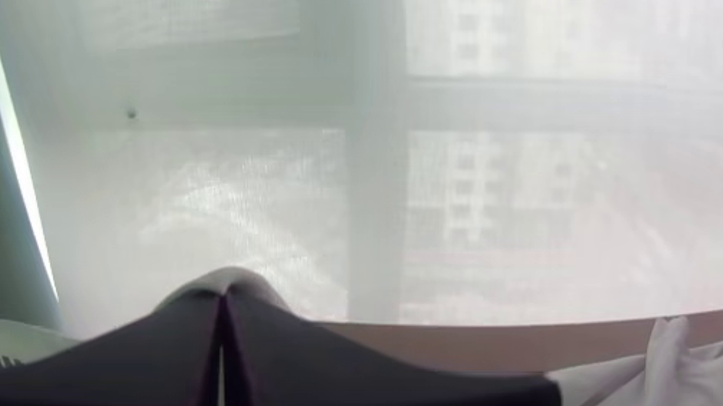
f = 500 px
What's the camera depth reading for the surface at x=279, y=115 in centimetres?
61.6 cm.
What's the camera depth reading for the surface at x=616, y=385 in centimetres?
41.6 cm.
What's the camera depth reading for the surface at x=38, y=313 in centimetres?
80.8 cm.
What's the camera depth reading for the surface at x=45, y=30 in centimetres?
56.2 cm.
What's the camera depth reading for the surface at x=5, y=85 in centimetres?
60.3 cm.
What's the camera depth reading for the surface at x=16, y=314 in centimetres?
82.1 cm.
